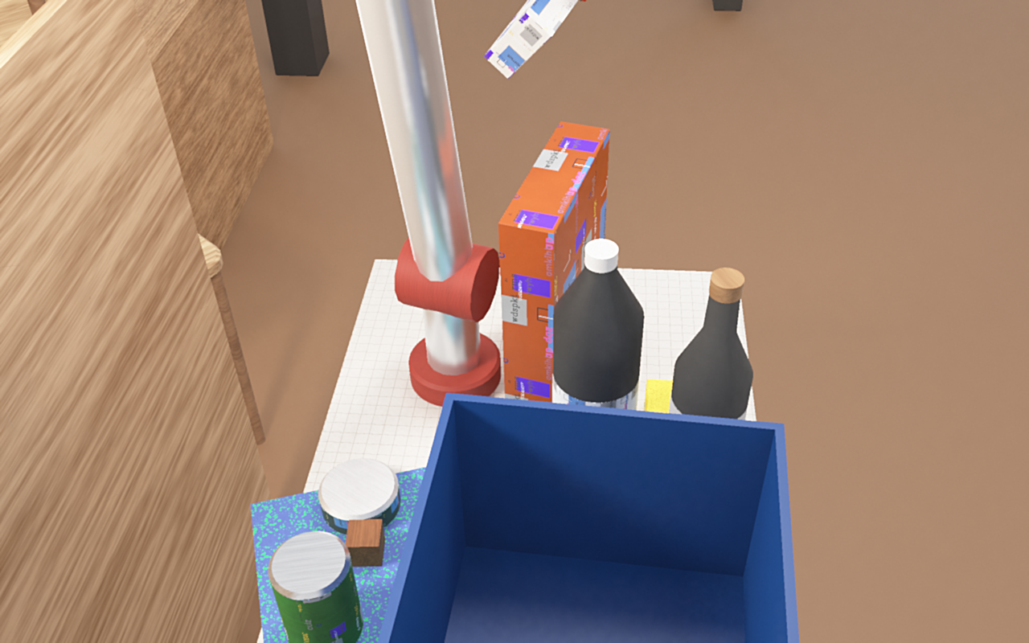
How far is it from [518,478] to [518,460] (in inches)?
1.00

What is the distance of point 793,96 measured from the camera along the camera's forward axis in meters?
3.034

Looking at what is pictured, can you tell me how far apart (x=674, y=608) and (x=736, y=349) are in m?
0.265

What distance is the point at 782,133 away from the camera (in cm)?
287.8

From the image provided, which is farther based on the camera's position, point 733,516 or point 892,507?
point 892,507

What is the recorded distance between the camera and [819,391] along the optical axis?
2.111 m

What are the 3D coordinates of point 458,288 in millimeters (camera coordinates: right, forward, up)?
(-60, 1104, 35)

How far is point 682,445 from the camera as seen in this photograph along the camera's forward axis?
91.5 centimetres

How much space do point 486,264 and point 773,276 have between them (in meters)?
1.423

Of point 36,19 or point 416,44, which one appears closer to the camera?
point 416,44

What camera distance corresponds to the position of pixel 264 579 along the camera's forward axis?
104.0 centimetres

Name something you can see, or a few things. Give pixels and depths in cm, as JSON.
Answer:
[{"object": "box", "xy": [548, 250], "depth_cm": 101.9}, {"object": "cube", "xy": [366, 542], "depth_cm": 103.1}]

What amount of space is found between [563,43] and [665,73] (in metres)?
0.373

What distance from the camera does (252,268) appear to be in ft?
8.073

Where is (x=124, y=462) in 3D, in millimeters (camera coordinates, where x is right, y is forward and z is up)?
(-478, 1251, -173)

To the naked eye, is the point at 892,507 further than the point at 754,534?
Yes

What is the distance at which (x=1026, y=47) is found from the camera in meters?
3.235

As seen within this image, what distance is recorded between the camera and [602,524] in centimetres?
100.6
